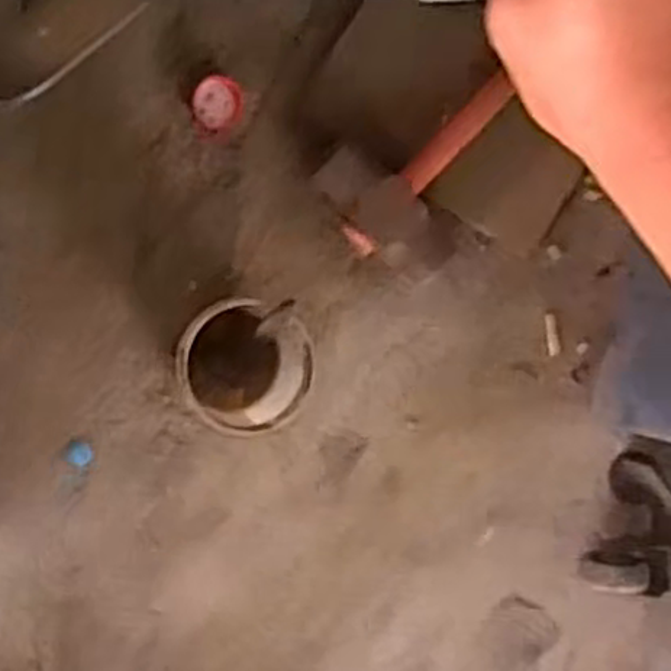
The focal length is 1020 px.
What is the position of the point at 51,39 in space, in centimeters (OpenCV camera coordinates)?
(-18.7, -19.5, 65.7)

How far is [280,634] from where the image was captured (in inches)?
42.91

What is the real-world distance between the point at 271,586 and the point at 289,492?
10.2 centimetres

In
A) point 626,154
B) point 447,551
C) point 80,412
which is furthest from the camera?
point 447,551

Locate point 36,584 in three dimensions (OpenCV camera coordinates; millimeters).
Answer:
(-301, 253, 1000)

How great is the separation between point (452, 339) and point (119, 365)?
0.363 metres

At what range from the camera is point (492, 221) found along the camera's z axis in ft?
3.698

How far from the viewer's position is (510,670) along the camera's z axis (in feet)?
3.832

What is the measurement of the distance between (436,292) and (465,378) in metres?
0.104

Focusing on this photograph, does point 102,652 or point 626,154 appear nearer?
point 626,154

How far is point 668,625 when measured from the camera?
1189 millimetres

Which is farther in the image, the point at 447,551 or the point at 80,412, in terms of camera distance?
the point at 447,551

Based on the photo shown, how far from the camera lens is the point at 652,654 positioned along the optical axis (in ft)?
3.914

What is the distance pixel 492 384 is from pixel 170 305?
1.203ft

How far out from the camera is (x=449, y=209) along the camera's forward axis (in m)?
1.124

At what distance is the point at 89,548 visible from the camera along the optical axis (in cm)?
102.4

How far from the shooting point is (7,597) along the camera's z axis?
98.3cm

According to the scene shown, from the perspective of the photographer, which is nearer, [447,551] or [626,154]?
[626,154]

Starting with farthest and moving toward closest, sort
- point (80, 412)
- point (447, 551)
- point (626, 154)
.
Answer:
point (447, 551) → point (80, 412) → point (626, 154)

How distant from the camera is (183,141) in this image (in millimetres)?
1051

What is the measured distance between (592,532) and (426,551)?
0.199 meters

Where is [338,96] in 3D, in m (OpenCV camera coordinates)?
(0.001, -0.249, 1.083)

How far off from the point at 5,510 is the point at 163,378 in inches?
8.19
